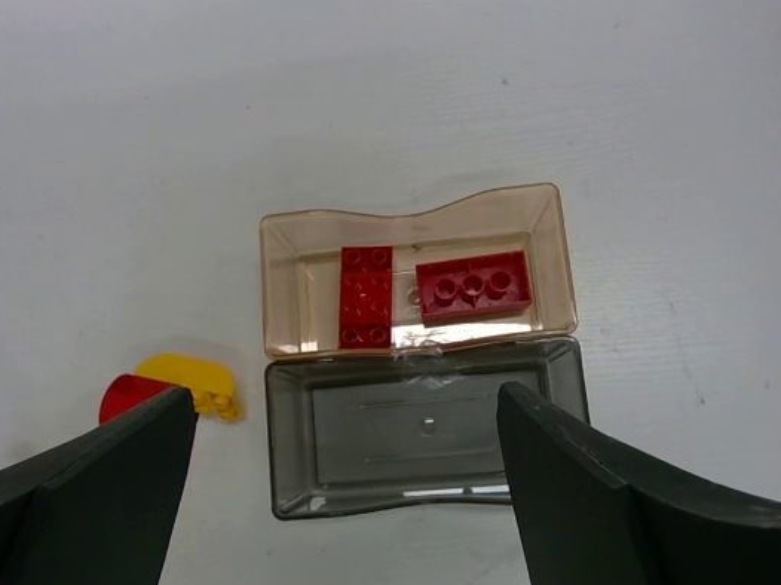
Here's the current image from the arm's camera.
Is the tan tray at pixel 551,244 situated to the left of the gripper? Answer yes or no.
No

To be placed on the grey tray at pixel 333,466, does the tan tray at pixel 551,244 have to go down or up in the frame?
down

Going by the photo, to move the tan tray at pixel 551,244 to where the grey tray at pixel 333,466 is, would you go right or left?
left

